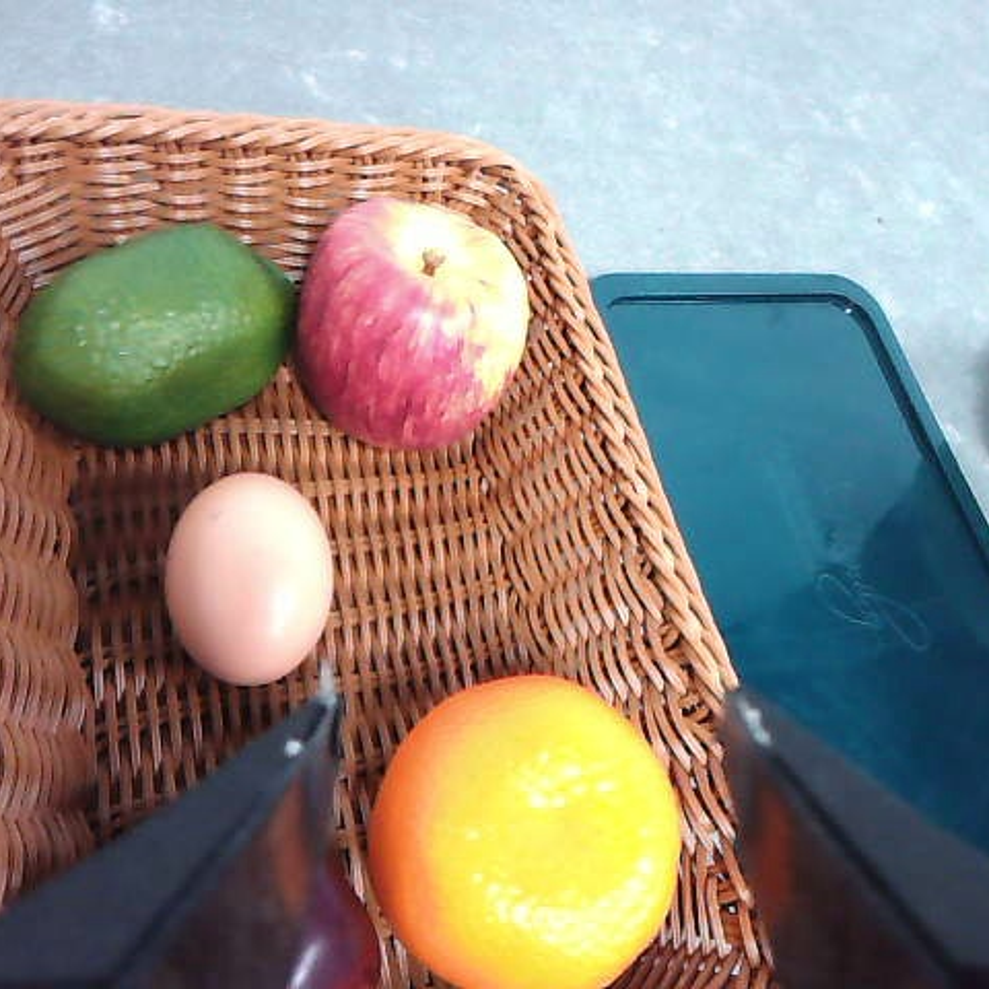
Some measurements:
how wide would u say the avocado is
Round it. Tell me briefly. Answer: Around 2 inches across.
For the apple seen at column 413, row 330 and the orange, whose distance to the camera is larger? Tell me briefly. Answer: That's the apple.
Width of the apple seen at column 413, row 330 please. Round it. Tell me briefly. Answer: Looks like 3 inches.
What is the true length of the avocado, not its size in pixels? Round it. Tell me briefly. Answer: 3 inches end to end.
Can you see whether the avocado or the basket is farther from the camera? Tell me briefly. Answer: The basket is deeper.
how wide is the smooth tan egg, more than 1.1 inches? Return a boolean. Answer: true
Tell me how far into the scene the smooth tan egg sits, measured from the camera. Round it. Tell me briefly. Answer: That's 10 inches.
